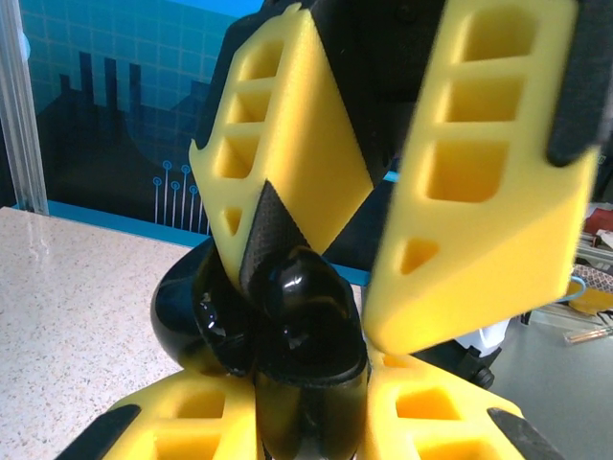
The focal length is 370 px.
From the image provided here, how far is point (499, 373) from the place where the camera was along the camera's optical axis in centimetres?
60.6

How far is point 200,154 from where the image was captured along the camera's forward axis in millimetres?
83

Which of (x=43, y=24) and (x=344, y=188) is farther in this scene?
(x=43, y=24)

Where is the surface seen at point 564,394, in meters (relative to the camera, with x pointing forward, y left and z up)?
(0.597, -0.418, -0.267)

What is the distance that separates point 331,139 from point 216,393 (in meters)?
0.061

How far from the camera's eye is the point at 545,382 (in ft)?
1.996

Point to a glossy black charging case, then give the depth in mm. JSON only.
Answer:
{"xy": [307, 317], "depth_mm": 69}

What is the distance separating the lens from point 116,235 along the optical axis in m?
0.705

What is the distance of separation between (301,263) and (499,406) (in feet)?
0.136

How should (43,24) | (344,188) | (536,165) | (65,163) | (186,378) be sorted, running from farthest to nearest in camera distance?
(65,163), (43,24), (344,188), (186,378), (536,165)

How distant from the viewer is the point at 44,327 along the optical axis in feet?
1.632

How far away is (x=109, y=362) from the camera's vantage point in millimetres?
474

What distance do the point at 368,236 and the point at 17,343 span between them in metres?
0.584

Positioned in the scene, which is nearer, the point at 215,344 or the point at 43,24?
the point at 215,344

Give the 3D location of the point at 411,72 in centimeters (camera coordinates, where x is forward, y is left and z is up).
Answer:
(10.7, -3.0, 4.5)

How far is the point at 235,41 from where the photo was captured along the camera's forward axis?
89mm

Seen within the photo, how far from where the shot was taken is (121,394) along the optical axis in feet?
1.445

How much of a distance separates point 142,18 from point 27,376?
54.5 centimetres
